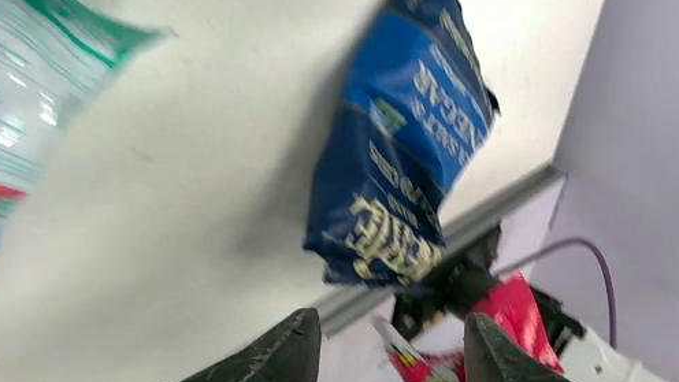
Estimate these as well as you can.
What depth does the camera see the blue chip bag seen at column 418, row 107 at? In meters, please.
0.320 m
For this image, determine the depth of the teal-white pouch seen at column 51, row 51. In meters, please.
0.172 m
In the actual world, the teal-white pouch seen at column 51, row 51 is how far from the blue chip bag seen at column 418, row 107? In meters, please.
0.192 m
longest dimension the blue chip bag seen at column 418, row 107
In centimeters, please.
18.7 cm
